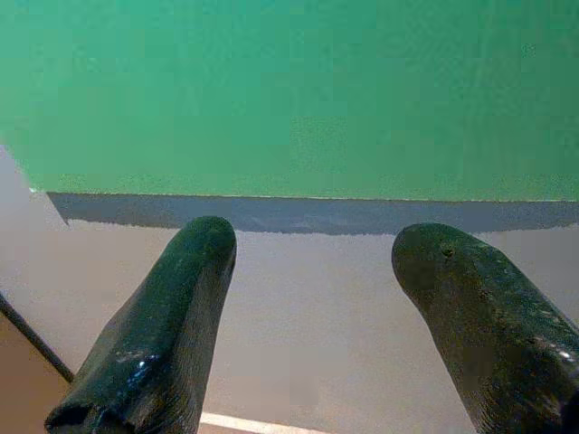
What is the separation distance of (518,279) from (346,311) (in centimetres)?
35.7

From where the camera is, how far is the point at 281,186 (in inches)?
12.08

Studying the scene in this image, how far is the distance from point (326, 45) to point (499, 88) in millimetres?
112

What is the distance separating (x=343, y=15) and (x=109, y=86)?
0.184 metres

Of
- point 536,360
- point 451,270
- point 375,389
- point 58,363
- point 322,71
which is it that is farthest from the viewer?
point 58,363

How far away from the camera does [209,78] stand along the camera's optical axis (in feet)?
0.856

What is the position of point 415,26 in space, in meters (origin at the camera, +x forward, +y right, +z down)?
(0.215, 0.076, -0.110)

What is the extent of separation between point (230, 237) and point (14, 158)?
0.388 meters

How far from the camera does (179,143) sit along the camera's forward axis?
30.1 centimetres

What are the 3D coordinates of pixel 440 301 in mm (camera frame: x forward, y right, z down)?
(82, 35, 20)

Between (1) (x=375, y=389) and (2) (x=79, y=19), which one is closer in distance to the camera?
(2) (x=79, y=19)

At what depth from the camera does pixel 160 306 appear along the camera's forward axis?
0.062m

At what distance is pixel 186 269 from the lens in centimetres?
7.1

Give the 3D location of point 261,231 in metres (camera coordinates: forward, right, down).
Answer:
(0.362, -0.026, 0.018)

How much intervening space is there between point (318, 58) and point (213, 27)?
72mm

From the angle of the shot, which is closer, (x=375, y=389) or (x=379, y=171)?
(x=379, y=171)

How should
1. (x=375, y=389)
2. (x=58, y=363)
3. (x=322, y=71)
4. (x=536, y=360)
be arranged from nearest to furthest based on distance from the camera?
(x=536, y=360) → (x=322, y=71) → (x=375, y=389) → (x=58, y=363)

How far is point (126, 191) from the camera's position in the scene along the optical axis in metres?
0.350

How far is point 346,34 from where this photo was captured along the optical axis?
0.738 feet

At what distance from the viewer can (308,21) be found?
22.5 centimetres

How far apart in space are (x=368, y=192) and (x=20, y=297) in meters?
0.574

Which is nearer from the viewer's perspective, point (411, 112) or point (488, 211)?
point (411, 112)

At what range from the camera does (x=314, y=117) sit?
0.859 ft
